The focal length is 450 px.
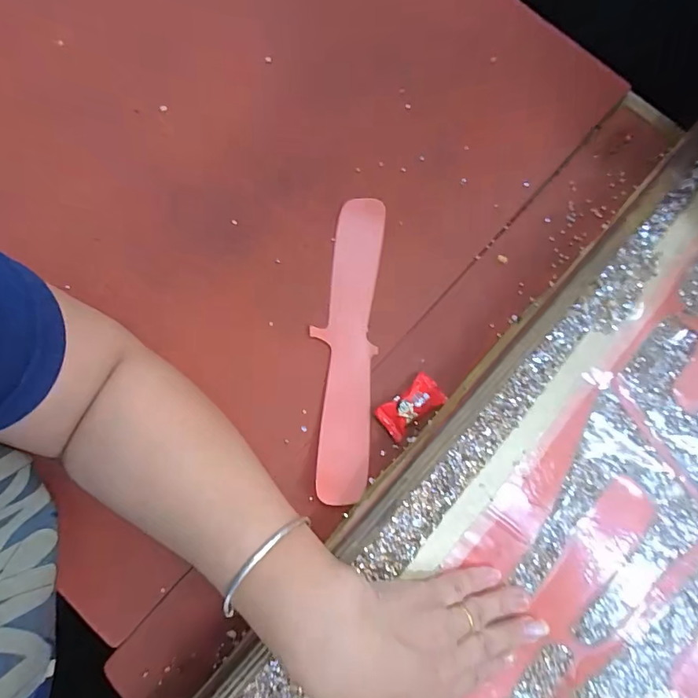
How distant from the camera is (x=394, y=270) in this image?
1.176 feet

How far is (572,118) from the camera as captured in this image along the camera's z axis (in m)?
0.379

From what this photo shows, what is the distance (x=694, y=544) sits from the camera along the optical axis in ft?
1.022

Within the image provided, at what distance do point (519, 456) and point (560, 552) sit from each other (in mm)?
71

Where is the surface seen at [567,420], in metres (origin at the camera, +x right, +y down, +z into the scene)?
(0.154, 0.051, 0.321)

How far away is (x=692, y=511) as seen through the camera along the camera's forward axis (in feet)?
1.037

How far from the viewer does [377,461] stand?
12.98 inches

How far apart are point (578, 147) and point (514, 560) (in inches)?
12.96

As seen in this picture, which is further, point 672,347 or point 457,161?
point 457,161

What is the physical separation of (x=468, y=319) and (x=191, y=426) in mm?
214

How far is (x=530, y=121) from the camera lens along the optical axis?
0.373 m

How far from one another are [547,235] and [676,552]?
0.805ft

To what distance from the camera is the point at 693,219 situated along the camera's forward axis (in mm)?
346

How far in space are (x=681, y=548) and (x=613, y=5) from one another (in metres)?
0.502

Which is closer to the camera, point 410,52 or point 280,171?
point 280,171

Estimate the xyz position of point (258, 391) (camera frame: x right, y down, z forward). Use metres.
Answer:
(-0.068, 0.032, 0.339)

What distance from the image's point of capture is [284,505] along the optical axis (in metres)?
0.256

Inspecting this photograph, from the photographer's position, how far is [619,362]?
1.082ft

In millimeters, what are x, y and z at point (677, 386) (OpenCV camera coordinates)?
(239, 27, 331)

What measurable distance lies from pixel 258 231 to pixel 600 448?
0.986 feet

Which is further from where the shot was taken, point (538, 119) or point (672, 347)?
point (538, 119)
